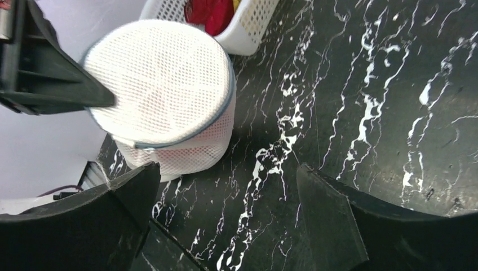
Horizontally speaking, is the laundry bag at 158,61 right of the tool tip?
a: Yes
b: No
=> b
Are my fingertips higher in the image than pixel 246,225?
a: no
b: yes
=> b
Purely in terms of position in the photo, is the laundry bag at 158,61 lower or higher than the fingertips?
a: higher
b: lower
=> a
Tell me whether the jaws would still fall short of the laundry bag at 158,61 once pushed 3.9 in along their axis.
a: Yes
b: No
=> a
